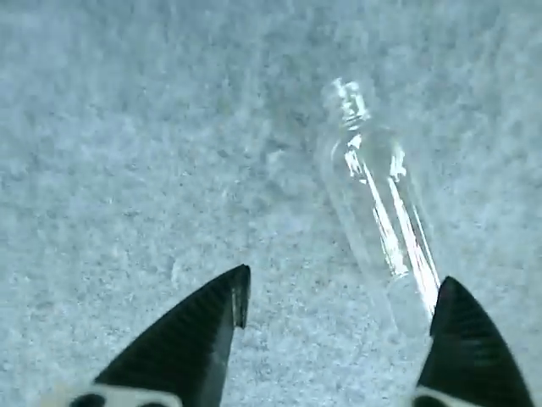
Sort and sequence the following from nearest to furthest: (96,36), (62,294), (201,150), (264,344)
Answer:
(96,36) → (201,150) → (62,294) → (264,344)

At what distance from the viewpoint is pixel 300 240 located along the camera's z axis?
19.4 cm

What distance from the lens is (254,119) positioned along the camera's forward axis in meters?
0.164

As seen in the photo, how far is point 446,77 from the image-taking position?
159 millimetres

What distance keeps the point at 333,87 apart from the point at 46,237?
0.154 m

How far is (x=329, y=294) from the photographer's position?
212 millimetres

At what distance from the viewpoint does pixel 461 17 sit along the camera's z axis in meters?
0.148

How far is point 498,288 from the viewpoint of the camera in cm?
21.6

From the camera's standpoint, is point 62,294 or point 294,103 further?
point 62,294

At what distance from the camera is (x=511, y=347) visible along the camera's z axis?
9.51 inches

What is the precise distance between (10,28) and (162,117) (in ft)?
0.207

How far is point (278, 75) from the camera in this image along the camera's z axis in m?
0.156

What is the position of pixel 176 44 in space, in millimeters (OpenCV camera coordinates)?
(-41, -62, 149)

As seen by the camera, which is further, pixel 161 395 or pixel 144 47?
pixel 144 47

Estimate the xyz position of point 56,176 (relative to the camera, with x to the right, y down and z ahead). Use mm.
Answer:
(-101, -12, 173)

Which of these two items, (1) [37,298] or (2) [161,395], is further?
(1) [37,298]

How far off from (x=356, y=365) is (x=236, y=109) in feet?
0.577

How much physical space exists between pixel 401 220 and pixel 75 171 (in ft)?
0.509

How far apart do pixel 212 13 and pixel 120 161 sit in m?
0.075

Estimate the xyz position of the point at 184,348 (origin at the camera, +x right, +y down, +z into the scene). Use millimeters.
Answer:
(-23, 33, 89)

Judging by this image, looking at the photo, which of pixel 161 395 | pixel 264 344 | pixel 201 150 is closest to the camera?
pixel 161 395

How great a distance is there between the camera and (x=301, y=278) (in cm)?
20.6

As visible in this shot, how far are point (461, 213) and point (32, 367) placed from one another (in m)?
0.261
